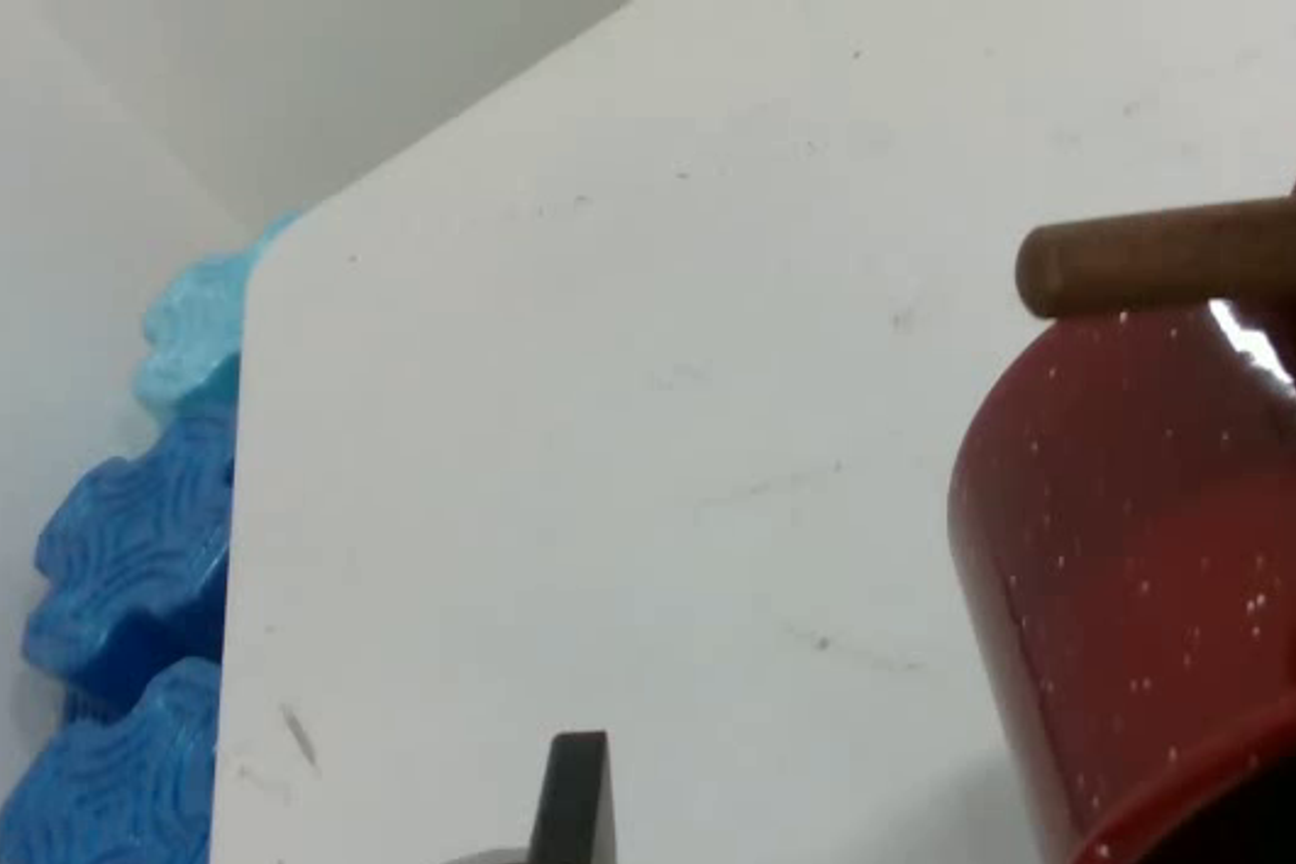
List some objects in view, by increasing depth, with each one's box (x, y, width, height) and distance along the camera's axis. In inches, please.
1. blue plastic object: [22, 405, 212, 308], 23.6 in
2. blue plastic object: [134, 215, 161, 205], 28.4 in

